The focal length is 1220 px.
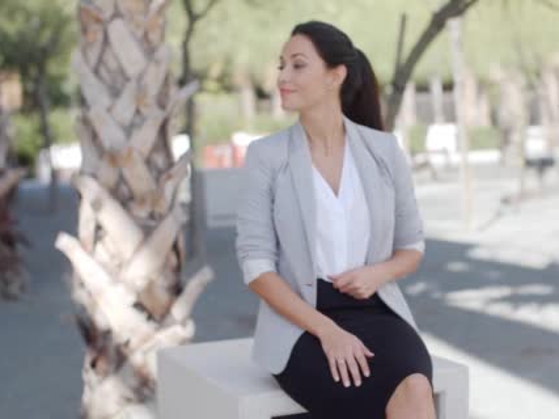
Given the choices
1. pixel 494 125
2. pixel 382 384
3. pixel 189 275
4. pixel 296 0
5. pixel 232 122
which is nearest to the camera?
pixel 382 384

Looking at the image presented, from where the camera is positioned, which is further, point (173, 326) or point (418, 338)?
point (173, 326)

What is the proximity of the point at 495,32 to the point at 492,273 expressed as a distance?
677 inches

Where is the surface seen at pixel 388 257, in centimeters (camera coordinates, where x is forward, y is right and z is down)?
(345, 31, 14)

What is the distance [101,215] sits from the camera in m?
4.81

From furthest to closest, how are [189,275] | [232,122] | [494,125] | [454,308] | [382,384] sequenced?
[494,125] > [232,122] > [189,275] > [454,308] > [382,384]

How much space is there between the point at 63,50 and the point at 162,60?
688 inches

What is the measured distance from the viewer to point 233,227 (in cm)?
1434

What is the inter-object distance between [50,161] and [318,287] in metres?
15.6

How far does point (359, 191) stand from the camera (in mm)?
3423

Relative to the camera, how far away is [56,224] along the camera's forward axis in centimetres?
1659

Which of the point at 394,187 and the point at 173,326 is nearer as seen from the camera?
the point at 394,187

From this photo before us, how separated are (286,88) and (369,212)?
42 centimetres

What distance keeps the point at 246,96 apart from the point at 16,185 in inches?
1023

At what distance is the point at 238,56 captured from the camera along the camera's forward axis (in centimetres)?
3005

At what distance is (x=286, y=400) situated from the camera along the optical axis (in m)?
3.29

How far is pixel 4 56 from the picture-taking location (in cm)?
2186

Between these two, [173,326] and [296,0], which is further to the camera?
[296,0]

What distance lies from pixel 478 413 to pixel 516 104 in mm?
22197

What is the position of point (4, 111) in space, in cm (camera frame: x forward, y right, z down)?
(947, -212, -75)

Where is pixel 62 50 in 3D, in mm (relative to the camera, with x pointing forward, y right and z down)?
(21891, -3884, -2844)

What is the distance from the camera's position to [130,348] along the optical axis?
190 inches

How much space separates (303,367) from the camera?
126 inches
